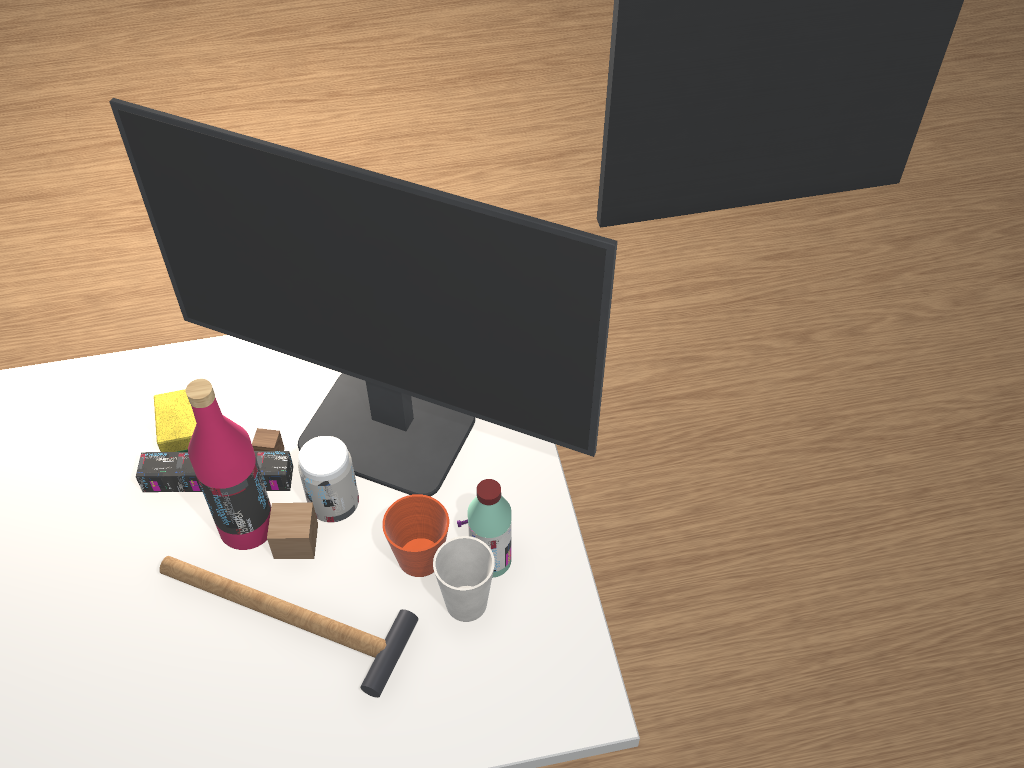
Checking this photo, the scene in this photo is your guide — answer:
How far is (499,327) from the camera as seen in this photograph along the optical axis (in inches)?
52.72

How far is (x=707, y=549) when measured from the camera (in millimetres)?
2222

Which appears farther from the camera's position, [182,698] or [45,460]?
[45,460]

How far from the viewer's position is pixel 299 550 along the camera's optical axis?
1.484 metres

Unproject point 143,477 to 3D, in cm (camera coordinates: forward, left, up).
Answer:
(153.6, 50.1, -12.7)

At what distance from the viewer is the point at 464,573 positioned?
57.18 inches

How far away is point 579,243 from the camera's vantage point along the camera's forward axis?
3.875 ft

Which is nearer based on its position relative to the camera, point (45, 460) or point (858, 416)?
point (45, 460)

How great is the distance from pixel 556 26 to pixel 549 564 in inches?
87.36

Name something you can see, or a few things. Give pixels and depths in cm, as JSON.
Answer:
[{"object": "bottle", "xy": [492, 523], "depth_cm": 138.5}, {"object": "block", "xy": [292, 530], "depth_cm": 146.6}]

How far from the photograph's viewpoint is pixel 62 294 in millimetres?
2644

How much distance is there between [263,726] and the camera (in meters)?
1.360

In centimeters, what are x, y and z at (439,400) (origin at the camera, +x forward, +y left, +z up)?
(150.6, 9.7, -2.2)

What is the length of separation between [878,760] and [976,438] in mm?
768

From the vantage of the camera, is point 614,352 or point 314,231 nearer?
point 314,231

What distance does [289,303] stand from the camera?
1474 mm

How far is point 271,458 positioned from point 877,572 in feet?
4.090

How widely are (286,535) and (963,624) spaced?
134.2cm
